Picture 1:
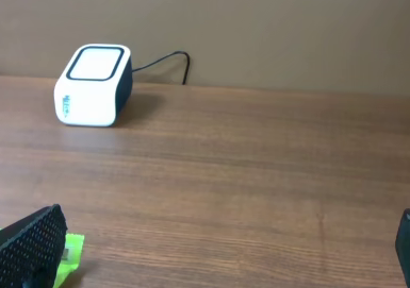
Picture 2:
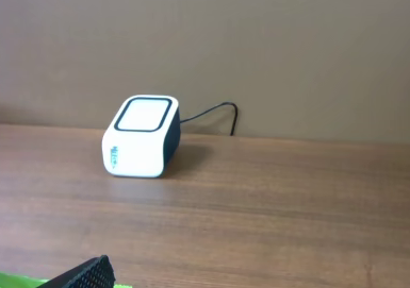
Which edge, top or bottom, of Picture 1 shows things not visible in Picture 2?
bottom
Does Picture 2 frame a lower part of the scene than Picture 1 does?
no
